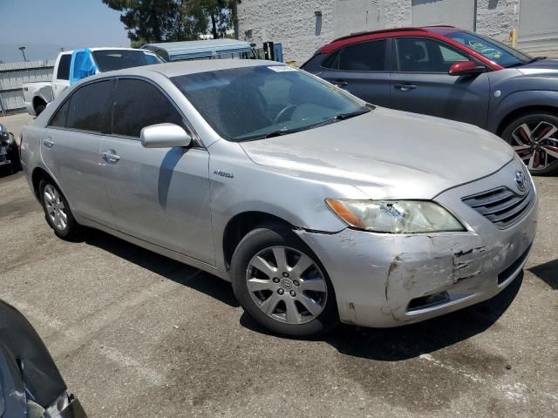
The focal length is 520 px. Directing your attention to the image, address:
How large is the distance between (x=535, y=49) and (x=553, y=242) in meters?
20.0

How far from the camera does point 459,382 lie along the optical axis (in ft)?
8.52

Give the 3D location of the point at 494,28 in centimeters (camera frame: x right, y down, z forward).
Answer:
(927, -777, 2212)

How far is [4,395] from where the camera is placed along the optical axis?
1.57 m

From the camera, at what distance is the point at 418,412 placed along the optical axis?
2.42 metres

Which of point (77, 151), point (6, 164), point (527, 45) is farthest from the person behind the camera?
point (527, 45)

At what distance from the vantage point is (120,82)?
13.6 ft

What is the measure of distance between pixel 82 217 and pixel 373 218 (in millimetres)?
3068

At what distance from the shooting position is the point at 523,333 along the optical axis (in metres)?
2.95

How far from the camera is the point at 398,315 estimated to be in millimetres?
2660

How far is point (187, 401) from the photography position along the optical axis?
105 inches

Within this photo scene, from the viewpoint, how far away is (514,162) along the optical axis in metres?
3.20

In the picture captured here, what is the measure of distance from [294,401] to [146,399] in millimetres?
798

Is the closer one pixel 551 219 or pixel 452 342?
pixel 452 342

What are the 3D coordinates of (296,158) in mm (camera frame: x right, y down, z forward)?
(104, -291, 2990)

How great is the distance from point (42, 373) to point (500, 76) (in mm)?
5421

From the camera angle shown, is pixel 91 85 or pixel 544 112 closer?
pixel 91 85

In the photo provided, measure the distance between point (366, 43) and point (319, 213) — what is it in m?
4.75

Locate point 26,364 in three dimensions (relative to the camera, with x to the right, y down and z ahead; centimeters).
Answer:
(-87, 54, 179)

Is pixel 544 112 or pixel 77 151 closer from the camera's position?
pixel 77 151

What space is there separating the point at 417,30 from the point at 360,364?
15.8 feet

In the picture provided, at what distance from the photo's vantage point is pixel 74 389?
2887mm

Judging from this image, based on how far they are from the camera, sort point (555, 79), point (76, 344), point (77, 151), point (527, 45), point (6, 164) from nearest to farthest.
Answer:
point (76, 344), point (77, 151), point (555, 79), point (6, 164), point (527, 45)
